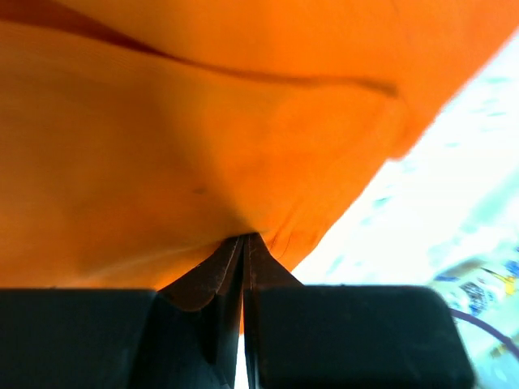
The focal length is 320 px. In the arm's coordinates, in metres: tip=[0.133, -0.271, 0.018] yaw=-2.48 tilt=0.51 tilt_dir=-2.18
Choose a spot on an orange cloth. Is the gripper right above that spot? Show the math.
Orange cloth: pixel (170, 127)
Going straight down, the gripper lands at: (244, 235)
Error right in the image ≈ -0.024 m
Error up in the image ≈ 0.063 m
Image right, in the arm's axes = (cos(yaw), sin(yaw)) = (cos(-2.48), sin(-2.48)) = (-0.789, -0.614)
Image up, in the arm's axes = (-sin(yaw), cos(yaw)) = (0.614, -0.789)
Move = error right × image right + error up × image up = -0.024 × (-0.789, -0.614) + 0.063 × (0.614, -0.789) = (0.058, -0.035) m
Target = tip + move = (0.133, -0.271) + (0.058, -0.035) = (0.191, -0.306) m
Distance to move = √(0.058² + (-0.035)²) = 0.068 m
Lined up (within 0.02 m)? 0.068 ≥ 0.02, so no
